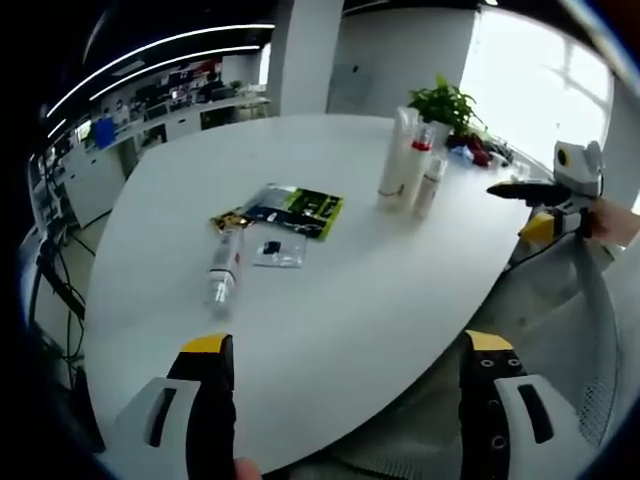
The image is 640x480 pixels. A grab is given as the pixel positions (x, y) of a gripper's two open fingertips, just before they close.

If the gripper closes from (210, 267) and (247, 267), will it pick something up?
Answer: Yes

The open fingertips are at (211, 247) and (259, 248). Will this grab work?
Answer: Yes

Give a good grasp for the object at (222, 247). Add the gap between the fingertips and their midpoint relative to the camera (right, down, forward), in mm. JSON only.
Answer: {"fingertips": [[207, 268], [250, 269]], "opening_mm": 59, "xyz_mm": [-138, 27, 232]}

